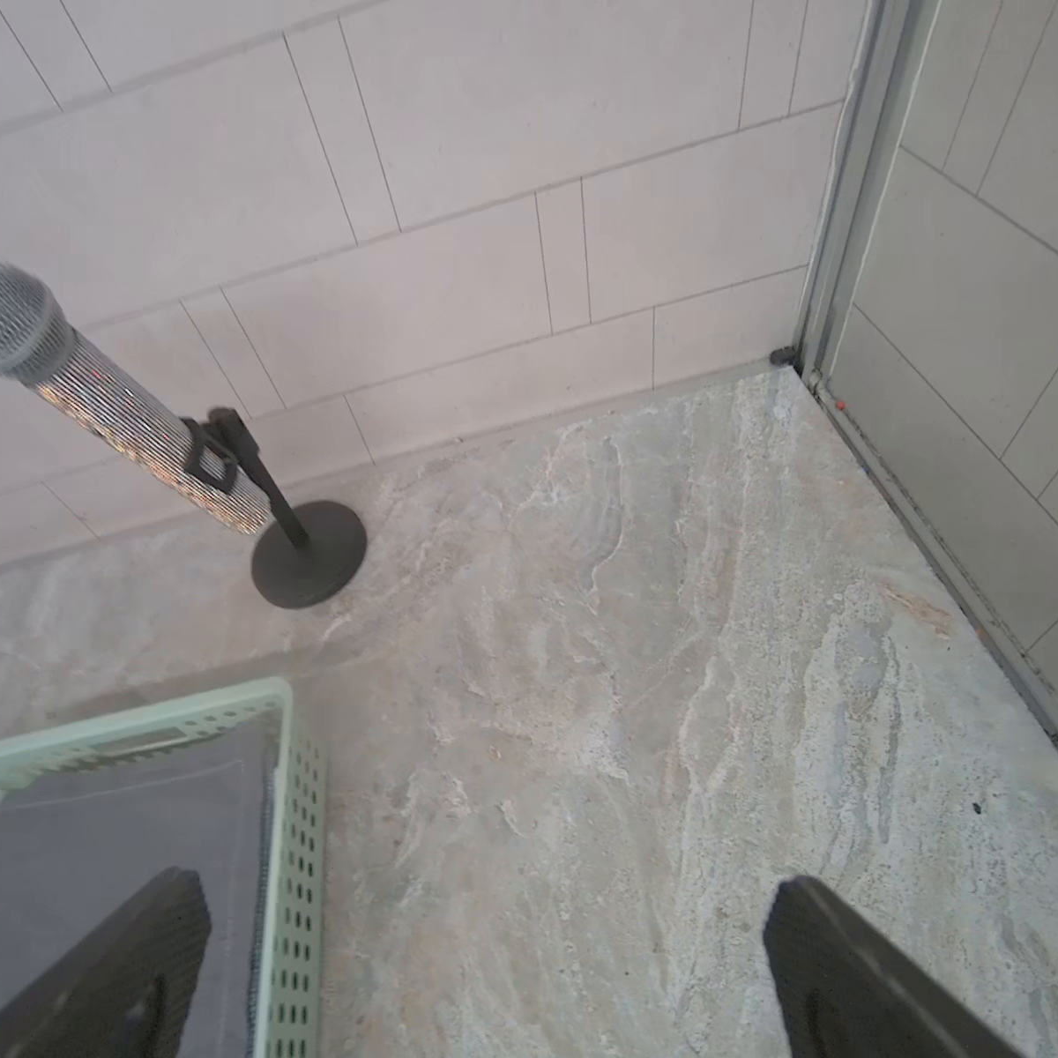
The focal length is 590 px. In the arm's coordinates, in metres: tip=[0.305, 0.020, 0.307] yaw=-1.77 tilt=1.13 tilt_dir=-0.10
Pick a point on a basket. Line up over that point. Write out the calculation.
Basket: at (294, 825)
Where the gripper would land: (610, 998)
Error right in the picture ≈ -0.180 m
Error up in the picture ≈ 0.079 m
Picture right, in the arm's axes = (cos(yaw), sin(yaw)) = (cos(-1.77), sin(-1.77)) = (-0.198, -0.980)
Picture up, in the arm's axes = (-sin(yaw), cos(yaw)) = (0.980, -0.198)
Move = error right × picture right + error up × picture up = -0.180 × (-0.198, -0.980) + 0.079 × (0.980, -0.198) = (0.113, 0.161) m
New position = tip + move = (0.305, 0.020) + (0.113, 0.161) = (0.418, 0.181) m
Distance to move = √(0.113² + 0.161²) = 0.197 m
Lined up before the move (within 0.02 m)? 0.197 ≥ 0.02, so no
